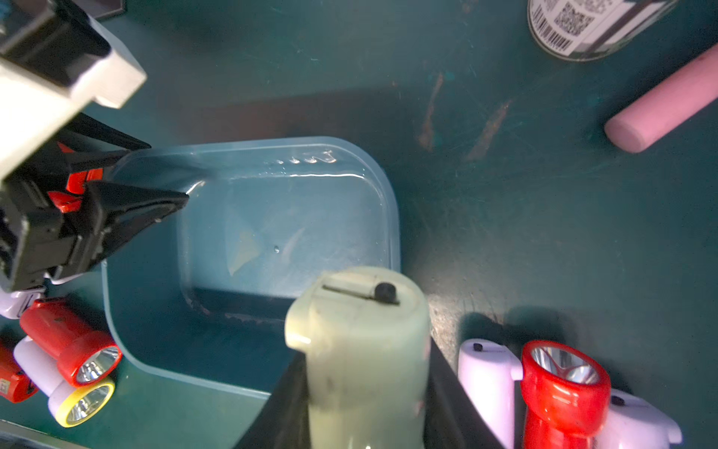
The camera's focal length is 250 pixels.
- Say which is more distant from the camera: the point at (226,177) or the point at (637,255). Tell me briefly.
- the point at (226,177)
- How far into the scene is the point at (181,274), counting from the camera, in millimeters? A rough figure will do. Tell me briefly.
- Approximately 266mm.
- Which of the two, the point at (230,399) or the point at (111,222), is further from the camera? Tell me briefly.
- I'd go with the point at (230,399).
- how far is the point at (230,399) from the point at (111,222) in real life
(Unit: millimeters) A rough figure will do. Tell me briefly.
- 206mm or so.
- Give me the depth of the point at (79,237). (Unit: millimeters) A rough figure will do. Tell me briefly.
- It's about 157mm away.
